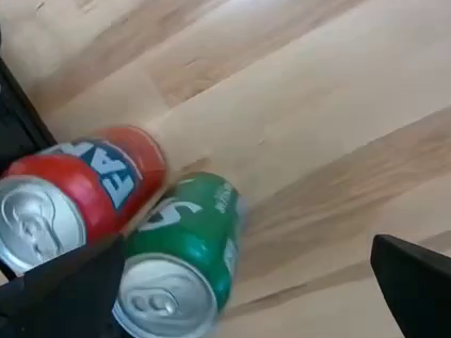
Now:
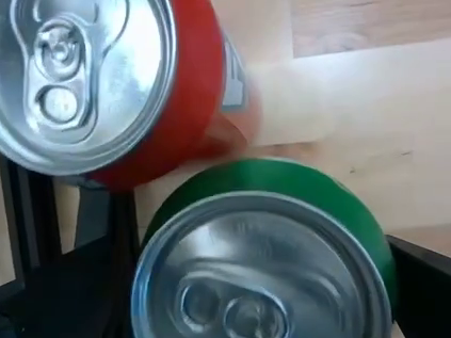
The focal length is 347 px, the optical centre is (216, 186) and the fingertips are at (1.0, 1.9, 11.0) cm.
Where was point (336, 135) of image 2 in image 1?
[217, 148]
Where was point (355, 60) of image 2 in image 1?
[207, 97]
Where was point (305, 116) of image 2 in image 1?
[193, 142]
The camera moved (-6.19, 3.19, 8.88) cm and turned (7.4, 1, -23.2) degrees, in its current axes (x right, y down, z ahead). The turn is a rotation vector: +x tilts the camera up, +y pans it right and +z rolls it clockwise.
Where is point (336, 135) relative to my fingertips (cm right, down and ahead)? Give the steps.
Match in image 1: (217, 148)
Lens distortion: small
With the camera's turn undone = (217, 148) rotated by (-7.4, -1, 23.2) degrees = (217, 194)
Disparity in x = 217 - 336 = -119 px
Pixels from centre = 217 - 216 = 1 px
Depth = (focal length × move right - pixels from centre × move ahead) / disparity = (347 × (-6.19) - 1 × 8.88) / (-119) = (-2147.93 - 8.88) / (-119) = -2156.81 / (-119) = 18.1 cm
Right of the camera = (x - centre x) × depth / focal length = (336 - 216) × 18.1 / 347 = 6.3 cm
Down from the camera = (y - centre y) × depth / focal length = (135 - 186) × 18.1 / 347 = -2.7 cm
Offset = (right, down, depth) - fingertips = (6.3, -2.7, 18.1) - (1.0, 1.9, 11.0) = (5.3, -4.6, 7.1) cm
Is that point where the fingertips would close? no
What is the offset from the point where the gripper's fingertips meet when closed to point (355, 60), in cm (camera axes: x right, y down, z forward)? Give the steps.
Match in image 1: (207, 97)
Lens distortion: small
With the camera's turn undone = (207, 97) rotated by (-7.4, -1, 23.2) degrees = (227, 145)
Disparity in x = 227 - 355 = -128 px
Pixels from centre = 227 - 216 = 11 px
Depth = (focal length × move right - pixels from centre × move ahead) / disparity = (347 × (-6.19) - 11 × 8.88) / (-128) = (-2147.93 - 97.68) / (-128) = -2245.61 / (-128) = 17.5 cm
Right of the camera = (x - centre x) × depth / focal length = (355 - 216) × 17.5 / 347 = 7.0 cm
Down from the camera = (y - centre y) × depth / focal length = (60 - 186) × 17.5 / 347 = -6.4 cm
Offset = (right, down, depth) - fingertips = (7.0, -6.4, 17.5) - (1.0, 1.9, 11.0) = (6.0, -8.3, 6.5) cm
Is that point where the fingertips would close? no
